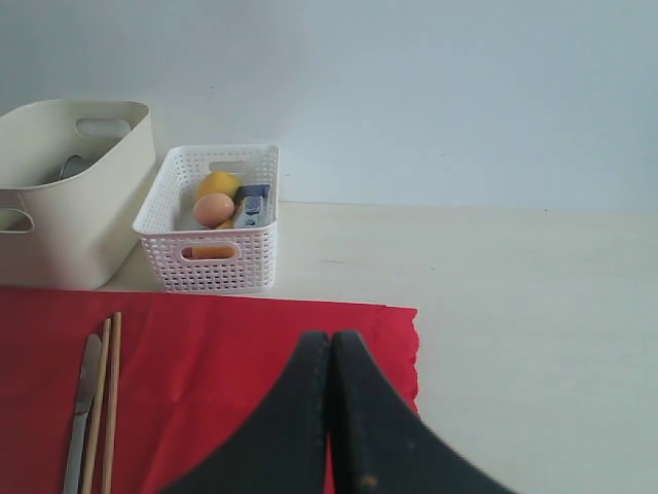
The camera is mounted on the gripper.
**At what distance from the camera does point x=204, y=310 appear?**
~0.520 m.

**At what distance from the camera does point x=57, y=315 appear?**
~0.522 m.

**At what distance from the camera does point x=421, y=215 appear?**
~0.694 m.

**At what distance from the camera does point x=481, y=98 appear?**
~0.623 m.

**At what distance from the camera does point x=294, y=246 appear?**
~0.640 m.

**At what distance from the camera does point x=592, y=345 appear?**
~0.493 m.

